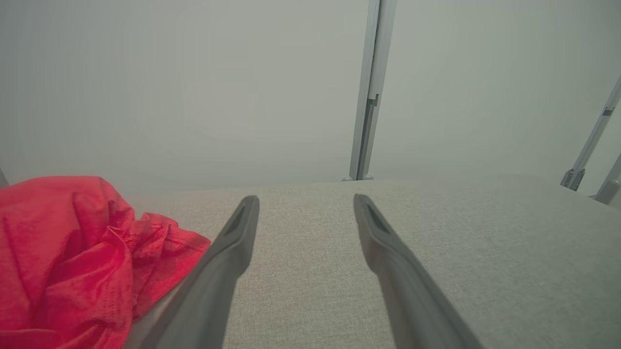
A string stretched from the point at (265, 48) to the point at (126, 218) would measure 511 millimeters.
The point at (169, 20) and the point at (311, 219) are 541 millimeters apart.
The camera sees the point at (265, 48) at a depth of 578 millimeters.
Of the point at (491, 97) and the point at (143, 139), the shallower in depth is the point at (143, 139).
Depth comparison of the point at (311, 219) and the point at (169, 20): the farther is the point at (169, 20).
The point at (126, 218) lies at roughly 234 millimeters from the camera.
The point at (51, 55) is at a depth of 466 millimeters.
